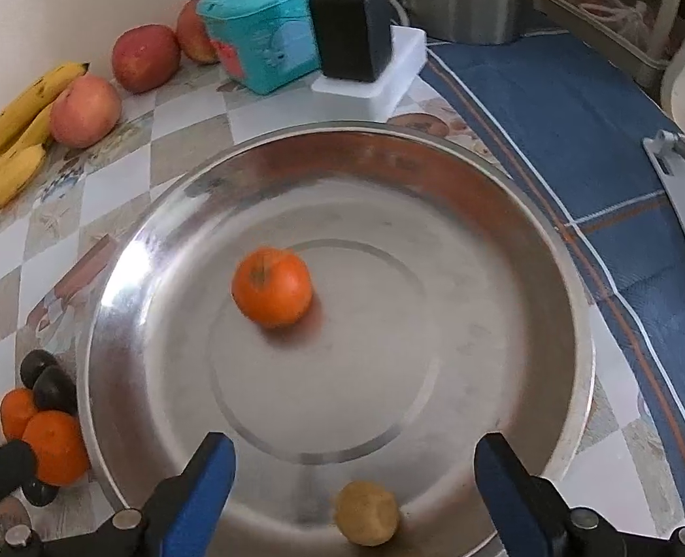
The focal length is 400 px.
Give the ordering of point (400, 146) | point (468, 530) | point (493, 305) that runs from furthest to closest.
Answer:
point (400, 146)
point (493, 305)
point (468, 530)

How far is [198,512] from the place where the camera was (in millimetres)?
75

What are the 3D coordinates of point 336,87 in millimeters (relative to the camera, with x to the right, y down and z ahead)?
(-4, -128, 248)

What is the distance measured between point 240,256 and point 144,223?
0.059m

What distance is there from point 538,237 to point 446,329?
6.1 centimetres

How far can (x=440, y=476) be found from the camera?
150 mm

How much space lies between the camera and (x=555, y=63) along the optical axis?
297mm

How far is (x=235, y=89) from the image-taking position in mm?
315

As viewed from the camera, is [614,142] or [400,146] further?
[614,142]

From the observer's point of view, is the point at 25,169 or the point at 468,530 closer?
the point at 468,530

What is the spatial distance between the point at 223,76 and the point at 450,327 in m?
0.311

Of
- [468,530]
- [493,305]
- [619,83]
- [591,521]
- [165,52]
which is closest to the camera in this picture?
[591,521]

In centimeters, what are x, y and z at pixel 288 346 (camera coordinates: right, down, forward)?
(-2.6, 3.2, 19.0)

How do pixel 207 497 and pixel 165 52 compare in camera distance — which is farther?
pixel 165 52

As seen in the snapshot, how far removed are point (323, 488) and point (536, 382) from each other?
10.3 centimetres

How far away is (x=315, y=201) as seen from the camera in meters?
0.229

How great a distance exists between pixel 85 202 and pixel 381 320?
25.4cm

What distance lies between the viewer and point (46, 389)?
16.9cm

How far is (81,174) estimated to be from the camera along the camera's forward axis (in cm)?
29.4

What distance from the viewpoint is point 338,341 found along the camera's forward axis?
18.8 cm

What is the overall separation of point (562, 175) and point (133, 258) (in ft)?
0.854

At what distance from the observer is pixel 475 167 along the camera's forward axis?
190 millimetres

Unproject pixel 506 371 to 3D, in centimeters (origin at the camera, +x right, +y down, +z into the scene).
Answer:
(7.4, 4.0, 16.6)
